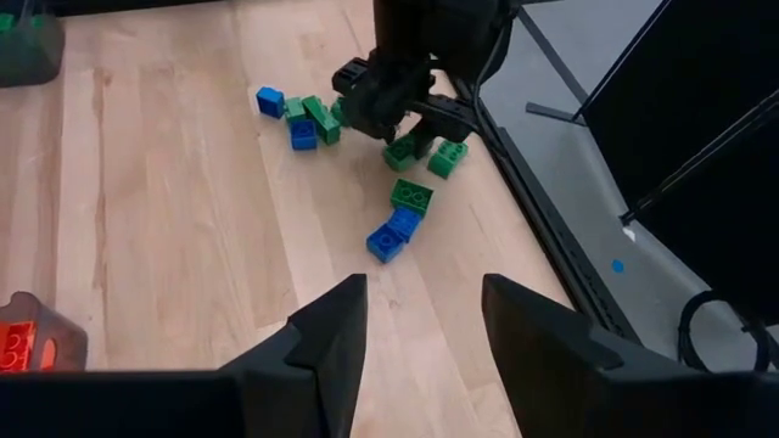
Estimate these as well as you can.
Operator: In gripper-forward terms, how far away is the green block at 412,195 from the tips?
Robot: 36.9 cm
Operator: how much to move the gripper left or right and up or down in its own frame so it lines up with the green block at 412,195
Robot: right by 1.3 cm, then down by 8.3 cm
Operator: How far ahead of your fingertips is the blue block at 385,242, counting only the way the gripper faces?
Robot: 32.2 cm
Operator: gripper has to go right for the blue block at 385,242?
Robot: no
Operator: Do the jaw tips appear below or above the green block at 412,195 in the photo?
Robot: below
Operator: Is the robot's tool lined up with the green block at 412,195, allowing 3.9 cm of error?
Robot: no
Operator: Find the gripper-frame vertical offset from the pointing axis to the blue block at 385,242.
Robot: down by 12.6 cm
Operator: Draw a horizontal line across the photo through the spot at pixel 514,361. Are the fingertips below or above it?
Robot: above
